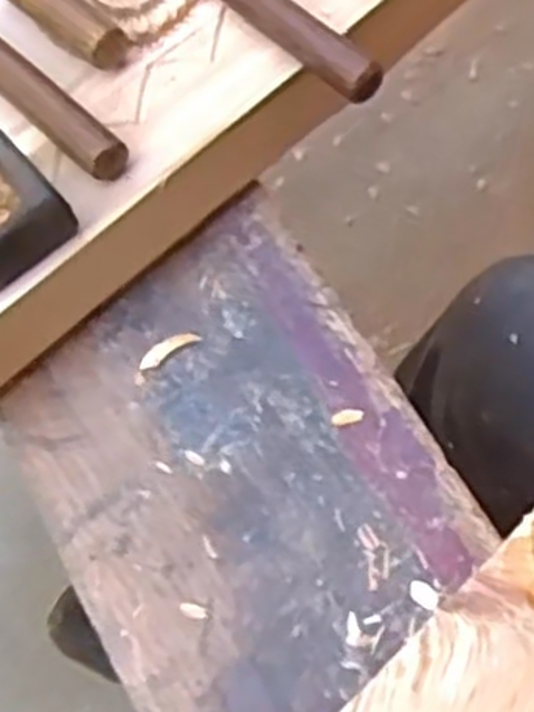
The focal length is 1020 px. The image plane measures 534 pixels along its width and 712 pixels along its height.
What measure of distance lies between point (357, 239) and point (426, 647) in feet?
2.46

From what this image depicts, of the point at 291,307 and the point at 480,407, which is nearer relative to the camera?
the point at 291,307

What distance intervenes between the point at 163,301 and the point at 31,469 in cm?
8.8

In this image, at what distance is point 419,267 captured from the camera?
1.02m

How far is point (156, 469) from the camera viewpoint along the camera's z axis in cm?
41.5

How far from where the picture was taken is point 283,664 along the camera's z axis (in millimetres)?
379

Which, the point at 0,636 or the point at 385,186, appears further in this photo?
the point at 385,186

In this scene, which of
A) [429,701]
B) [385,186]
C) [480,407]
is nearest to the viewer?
[429,701]

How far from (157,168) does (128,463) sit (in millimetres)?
118

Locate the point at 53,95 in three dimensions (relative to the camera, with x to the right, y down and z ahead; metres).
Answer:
(-0.082, -0.101, 0.405)

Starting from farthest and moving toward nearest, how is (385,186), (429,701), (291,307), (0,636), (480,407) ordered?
(385,186)
(0,636)
(480,407)
(291,307)
(429,701)

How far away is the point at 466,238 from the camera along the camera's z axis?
1.03 m

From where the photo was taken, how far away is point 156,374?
1.410ft

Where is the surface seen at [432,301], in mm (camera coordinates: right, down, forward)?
(165, -54, 1008)

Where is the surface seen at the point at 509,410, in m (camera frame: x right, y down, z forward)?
(0.119, 0.027, 0.493)

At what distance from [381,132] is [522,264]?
1.934 feet

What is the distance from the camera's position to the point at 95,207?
0.40m

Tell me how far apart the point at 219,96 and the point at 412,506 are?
18.0cm

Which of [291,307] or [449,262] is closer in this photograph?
[291,307]

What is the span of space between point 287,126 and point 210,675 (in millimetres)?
219

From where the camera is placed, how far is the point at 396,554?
38.9cm

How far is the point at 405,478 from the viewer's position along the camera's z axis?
1.311 feet

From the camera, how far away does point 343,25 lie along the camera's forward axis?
16.37 inches
